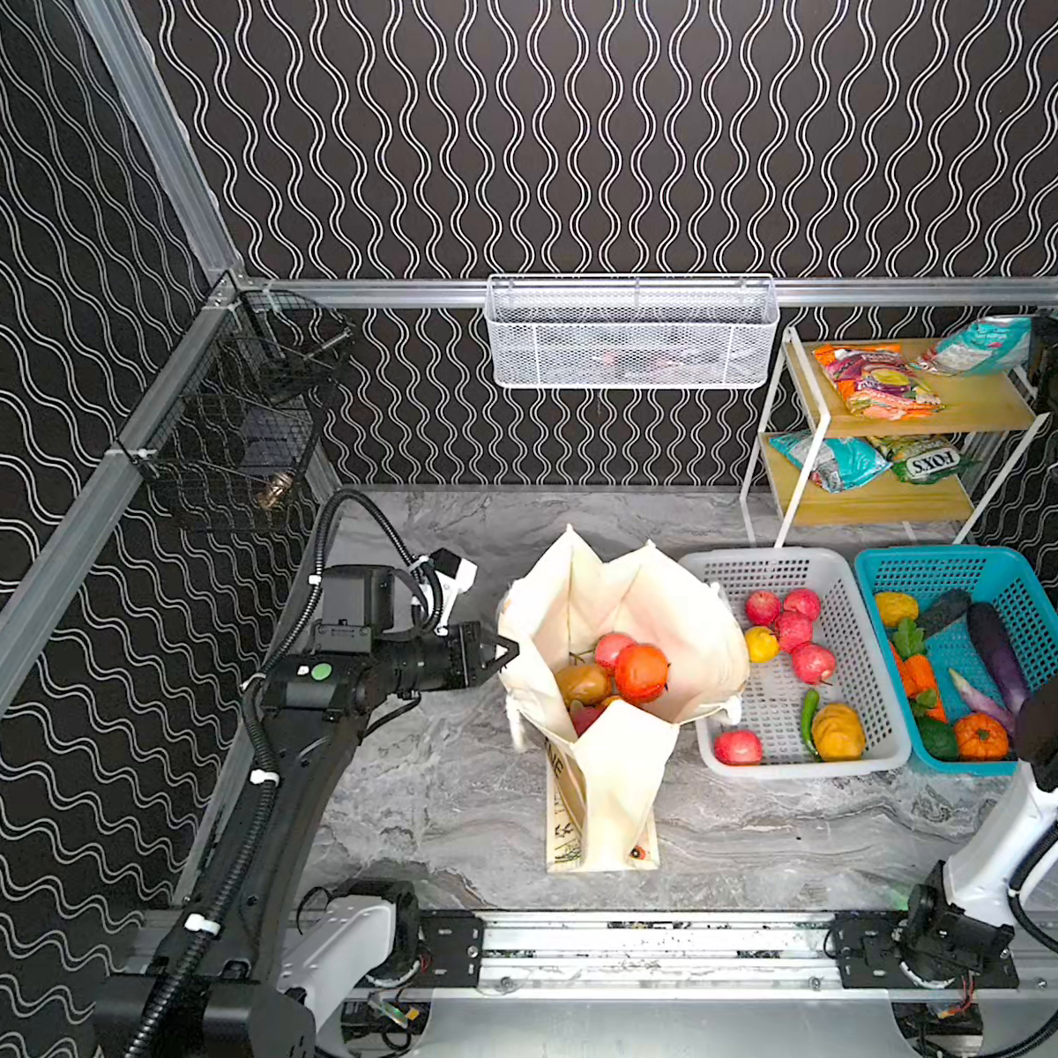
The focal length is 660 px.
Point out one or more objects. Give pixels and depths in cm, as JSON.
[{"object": "yellow pepper in teal basket", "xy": [893, 607], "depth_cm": 100.5}, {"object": "dark green cucumber", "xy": [940, 612], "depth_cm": 102.1}, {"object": "teal snack bag", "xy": [832, 465], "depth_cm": 100.7}]
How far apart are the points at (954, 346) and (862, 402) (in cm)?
12.7
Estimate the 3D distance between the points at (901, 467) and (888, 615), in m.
0.227
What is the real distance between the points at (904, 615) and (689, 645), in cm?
38.8
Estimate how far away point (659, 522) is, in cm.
119.0
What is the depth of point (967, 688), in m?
0.951
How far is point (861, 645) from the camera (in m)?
0.923
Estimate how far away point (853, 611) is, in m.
0.951
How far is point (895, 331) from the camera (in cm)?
102.2
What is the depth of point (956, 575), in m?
1.034
